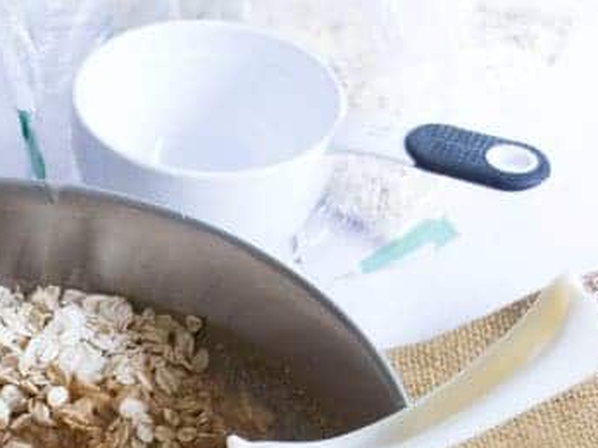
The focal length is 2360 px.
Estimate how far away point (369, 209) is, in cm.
86.2
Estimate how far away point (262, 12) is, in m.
0.884
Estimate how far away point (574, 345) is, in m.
0.623
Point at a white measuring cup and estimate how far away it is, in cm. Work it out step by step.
Position in the image: (249, 128)
Edges: (73, 104), (548, 173)
Span in the image = sqrt((548 - 73)^2 + (173 - 104)^2) = 480 px
True span: about 17.3 cm
Depth = focal length * true span / span in the image = 2360 * 17.3 / 480 = 85.1 cm
